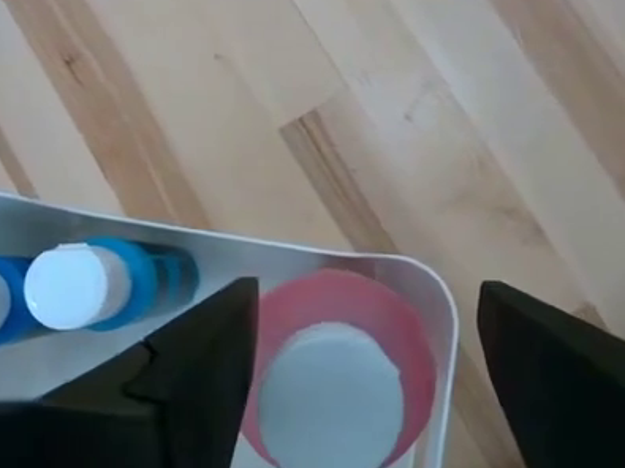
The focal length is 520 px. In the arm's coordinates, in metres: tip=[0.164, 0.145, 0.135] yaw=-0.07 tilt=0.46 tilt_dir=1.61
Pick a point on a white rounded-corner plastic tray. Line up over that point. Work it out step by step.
White rounded-corner plastic tray: at (440, 298)
Spot straight below the gripper: (370, 297)
Gap right in the picture ≈ 0.027 m
Gap up in the picture ≈ -0.004 m
Picture right, in the arm's axes = (cos(yaw), sin(yaw)) = (cos(-0.07), sin(-0.07)) = (0.998, -0.070)
Picture up, in the arm's axes = (-sin(yaw), cos(yaw)) = (0.070, 0.998)
Move = gap right * picture right + gap up * picture up = 0.027 * (0.998, -0.070) + (-0.004) * (0.070, 0.998) = (0.027, -0.006) m
Target = tip + move = (0.164, 0.145) + (0.027, -0.006) = (0.191, 0.139) m
Distance to move = sqrt(0.027^2 + (-0.006)^2) = 0.028 m
Lined up already (within 0.02 m)? 0.028 >= 0.02, so no
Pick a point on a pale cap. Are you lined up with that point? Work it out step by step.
Pale cap: at (329, 386)
Spot straight below the gripper: (370, 297)
Gap right in the picture ≈ -0.008 m
Gap up in the picture ≈ -0.015 m
Picture right, in the arm's axes = (cos(yaw), sin(yaw)) = (cos(-0.07), sin(-0.07)) = (0.998, -0.070)
Picture up, in the arm's axes = (-sin(yaw), cos(yaw)) = (0.070, 0.998)
Move = gap right * picture right + gap up * picture up = -0.008 * (0.998, -0.070) + (-0.015) * (0.070, 0.998) = (-0.009, -0.014) m
Target = tip + move = (0.164, 0.145) + (-0.009, -0.014) = (0.155, 0.131) m
Distance to move = sqrt((-0.009)^2 + (-0.014)^2) = 0.017 m
Lined up (within 0.02 m)? 0.017 < 0.02, so yes
